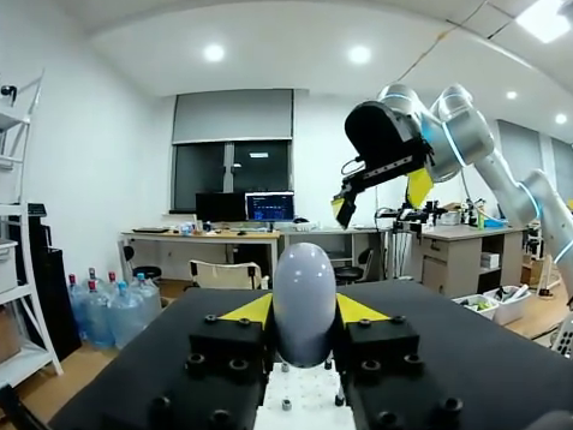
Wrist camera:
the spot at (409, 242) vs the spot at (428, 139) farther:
the spot at (409, 242)
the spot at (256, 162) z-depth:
3.0 meters
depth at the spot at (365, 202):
2.9 meters
